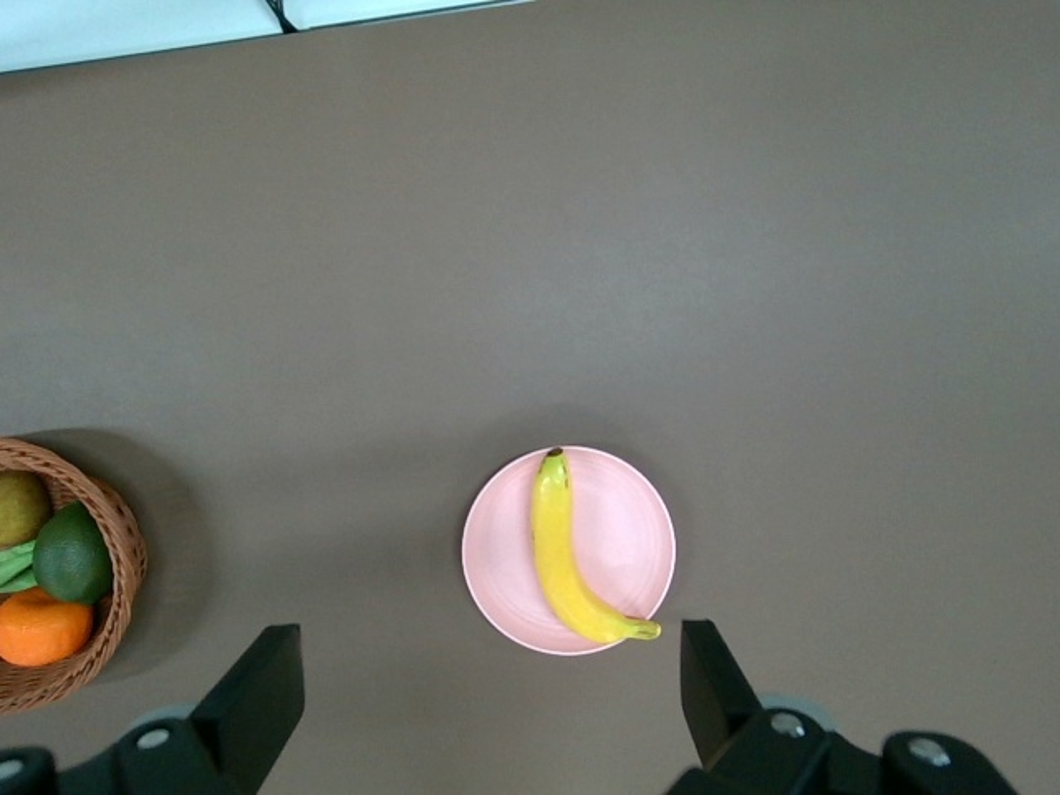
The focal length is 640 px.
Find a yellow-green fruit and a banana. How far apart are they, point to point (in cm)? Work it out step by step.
Yellow-green fruit: at (24, 496), depth: about 56.4 cm
Banana: at (580, 608), depth: about 58.8 cm
Gap in the image plane: about 50.8 cm
Depth gap = 58.8 - 56.4 = 2.4 cm
Straight-line distance = sqrt(gap in the image plane^2 + depth gap^2) = sqrt(50.8^2 + 2.4^2) = 50.9 cm
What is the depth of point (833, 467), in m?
0.605
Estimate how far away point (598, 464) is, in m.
0.594
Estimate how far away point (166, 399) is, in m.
0.607
